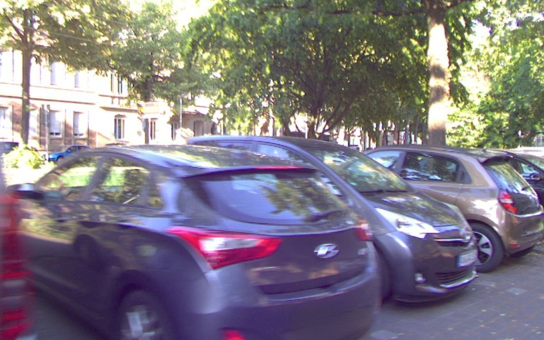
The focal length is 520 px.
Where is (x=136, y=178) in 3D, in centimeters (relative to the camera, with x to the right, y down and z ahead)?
(-97, 6, 359)

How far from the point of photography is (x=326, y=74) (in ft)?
61.8

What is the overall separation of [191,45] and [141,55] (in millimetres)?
16079

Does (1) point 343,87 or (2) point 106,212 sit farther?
(1) point 343,87

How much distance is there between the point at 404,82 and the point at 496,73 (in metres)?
28.2

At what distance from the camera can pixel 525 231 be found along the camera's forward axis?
6894 mm

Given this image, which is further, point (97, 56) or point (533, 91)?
point (533, 91)

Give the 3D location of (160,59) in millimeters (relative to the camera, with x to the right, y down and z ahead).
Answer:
(-6944, -6593, 31215)

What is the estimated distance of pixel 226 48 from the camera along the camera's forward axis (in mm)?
16617

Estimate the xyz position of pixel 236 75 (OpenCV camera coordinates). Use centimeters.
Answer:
(-114, -284, 1601)

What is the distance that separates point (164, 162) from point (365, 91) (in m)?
16.5

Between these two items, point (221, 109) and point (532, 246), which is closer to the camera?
point (532, 246)

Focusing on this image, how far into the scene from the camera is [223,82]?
16.6 meters

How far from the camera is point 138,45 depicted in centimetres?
3190

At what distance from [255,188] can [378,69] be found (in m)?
14.2

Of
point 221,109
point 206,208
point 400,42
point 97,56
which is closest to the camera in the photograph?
point 206,208

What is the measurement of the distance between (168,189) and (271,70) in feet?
41.5

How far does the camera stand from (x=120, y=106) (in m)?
43.2

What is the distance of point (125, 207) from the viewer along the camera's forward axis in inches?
134

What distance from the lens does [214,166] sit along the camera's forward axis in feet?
10.4

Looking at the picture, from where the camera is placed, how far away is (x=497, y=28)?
21.2 metres

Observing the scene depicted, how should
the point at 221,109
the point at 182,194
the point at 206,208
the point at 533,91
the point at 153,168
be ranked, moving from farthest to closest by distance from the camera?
the point at 533,91, the point at 221,109, the point at 206,208, the point at 153,168, the point at 182,194

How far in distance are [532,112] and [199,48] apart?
27.3m
